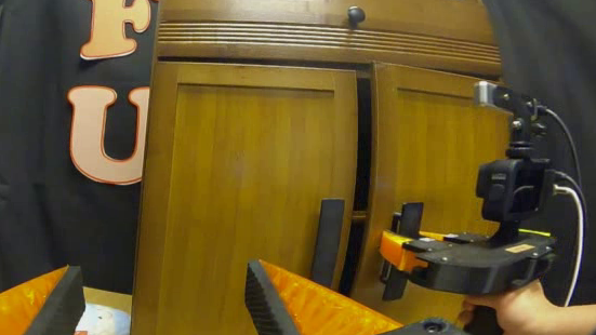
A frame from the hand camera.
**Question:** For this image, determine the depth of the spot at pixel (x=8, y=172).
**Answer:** 29.7 in

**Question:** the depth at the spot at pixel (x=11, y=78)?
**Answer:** 29.3 in

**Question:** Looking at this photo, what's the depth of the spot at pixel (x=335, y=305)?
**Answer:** 5.0 in

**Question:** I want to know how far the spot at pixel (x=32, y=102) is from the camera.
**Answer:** 31.7 in

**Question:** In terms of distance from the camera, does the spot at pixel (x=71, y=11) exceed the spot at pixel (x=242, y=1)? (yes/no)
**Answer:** Yes

